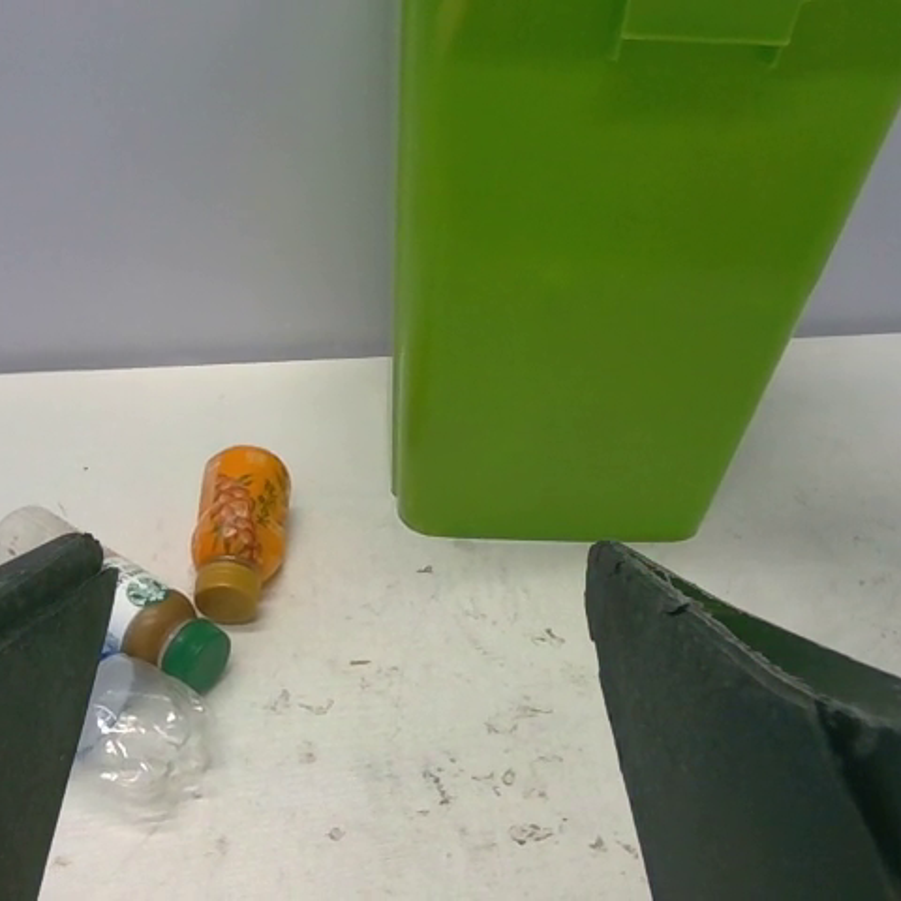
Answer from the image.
1. Suppose you trimmed away the right half of the picture. Would most of the green cap @ (196, 656) remain?
yes
2. If this image were displayed normally, would the orange bottle @ (239, 535) show up on the right or left half?
left
3. Bucketing x into two bins where bin 0 is the right half, which does the part of the bin @ (642, 136) fall in, column 0 or column 1?
column 0
4. In which direction, right or left, would the bin @ (642, 136) travel across the frame if it were taken away from the middle?
right
